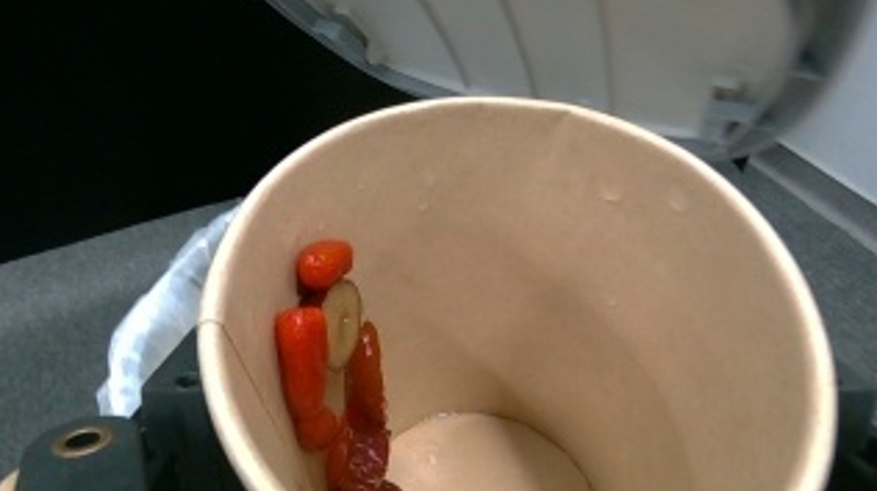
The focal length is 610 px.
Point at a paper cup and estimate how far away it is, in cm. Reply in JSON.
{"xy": [562, 362], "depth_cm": 14.7}
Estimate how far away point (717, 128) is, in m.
0.202
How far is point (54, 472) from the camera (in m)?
0.060
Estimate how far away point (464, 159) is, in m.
0.111
